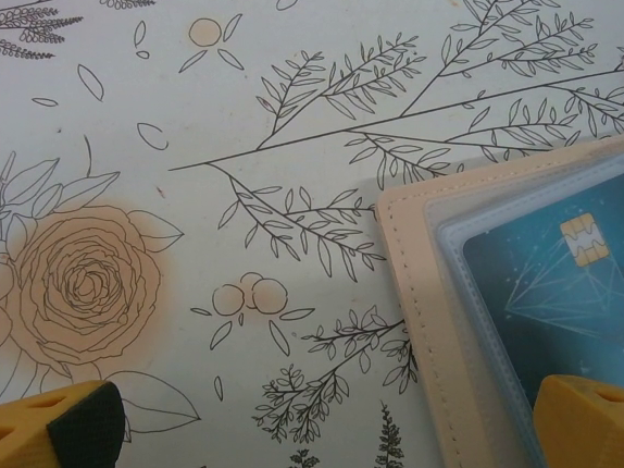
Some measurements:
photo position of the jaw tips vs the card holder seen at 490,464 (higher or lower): higher
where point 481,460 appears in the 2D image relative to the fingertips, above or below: below
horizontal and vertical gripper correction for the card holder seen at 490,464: 4.0 centimetres to the right; 2.1 centimetres down
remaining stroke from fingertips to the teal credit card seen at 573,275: 1.8 centimetres
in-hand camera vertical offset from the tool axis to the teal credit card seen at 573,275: 2.2 centimetres up
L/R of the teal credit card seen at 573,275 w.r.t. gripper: right
